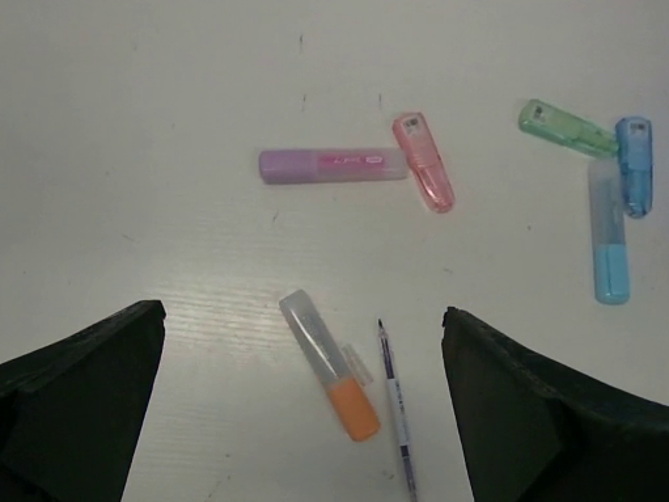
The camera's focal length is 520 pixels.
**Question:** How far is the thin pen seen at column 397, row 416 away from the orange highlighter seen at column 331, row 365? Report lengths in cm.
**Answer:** Approximately 6.2 cm

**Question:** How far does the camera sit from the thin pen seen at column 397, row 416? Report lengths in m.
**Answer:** Approximately 0.379 m

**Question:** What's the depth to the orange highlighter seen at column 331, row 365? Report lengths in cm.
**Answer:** Approximately 37.7 cm

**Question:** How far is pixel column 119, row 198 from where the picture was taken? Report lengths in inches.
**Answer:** Approximately 15.9 in

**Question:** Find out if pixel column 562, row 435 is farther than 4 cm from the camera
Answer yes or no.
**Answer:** Yes

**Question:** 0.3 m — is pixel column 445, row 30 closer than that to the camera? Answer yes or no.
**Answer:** No

